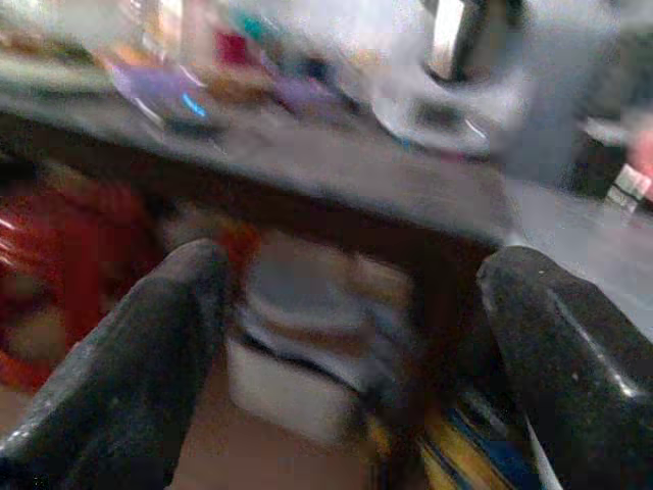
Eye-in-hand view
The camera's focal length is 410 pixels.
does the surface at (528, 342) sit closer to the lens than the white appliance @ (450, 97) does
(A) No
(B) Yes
B
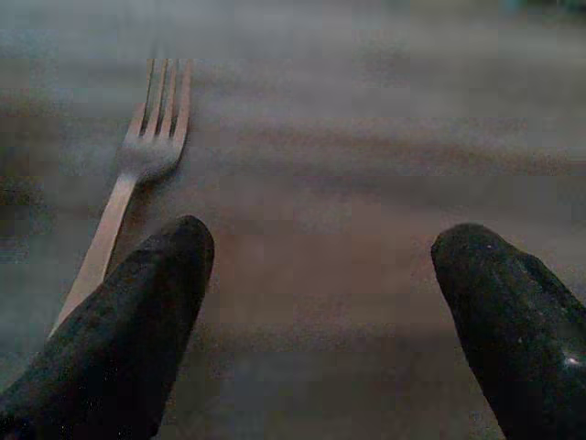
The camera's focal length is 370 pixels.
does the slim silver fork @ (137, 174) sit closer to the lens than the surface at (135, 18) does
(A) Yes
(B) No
A
